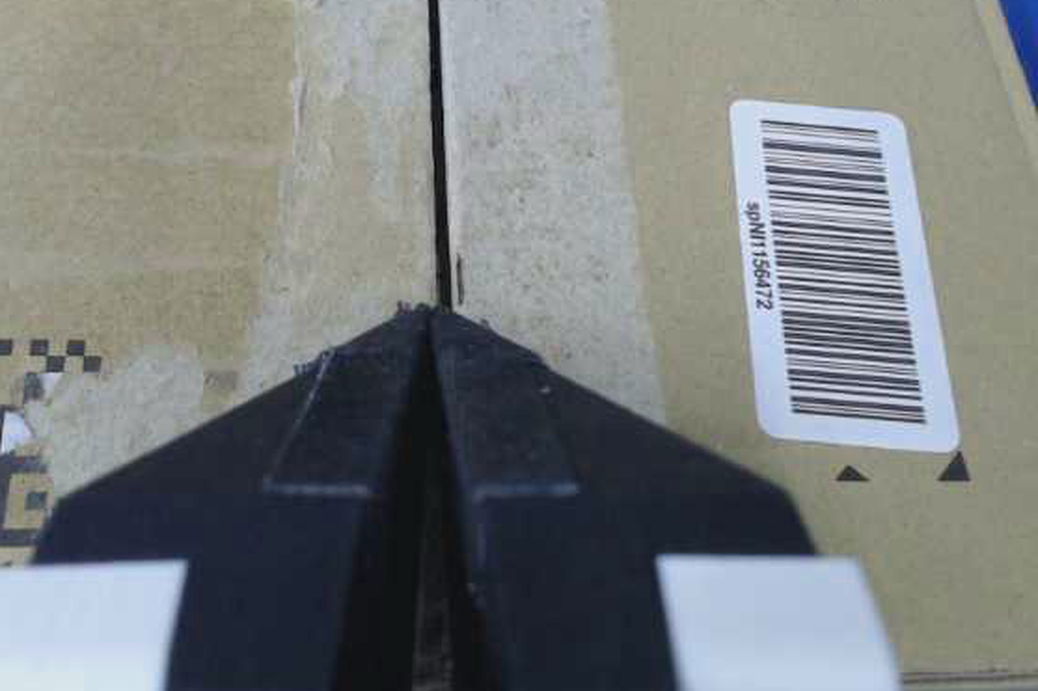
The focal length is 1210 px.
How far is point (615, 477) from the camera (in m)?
0.100
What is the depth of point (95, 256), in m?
0.174
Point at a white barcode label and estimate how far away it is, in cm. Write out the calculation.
Location: (833, 278)
Endpoints: (745, 287), (931, 268)
Span in the image = √((931 − 745)² + (287 − 268)²) = 187 px
Physical span ≈ 2.9 cm
Distance = focal length × physical span ÷ span in the image = 1210 × 2.9 ÷ 187 = 18.8 cm
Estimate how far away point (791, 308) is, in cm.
17.6
